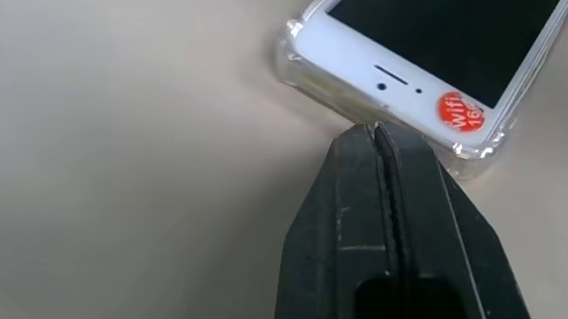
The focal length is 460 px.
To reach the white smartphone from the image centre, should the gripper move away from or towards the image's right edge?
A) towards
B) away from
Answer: A
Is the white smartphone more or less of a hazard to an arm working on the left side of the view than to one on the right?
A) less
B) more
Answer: A
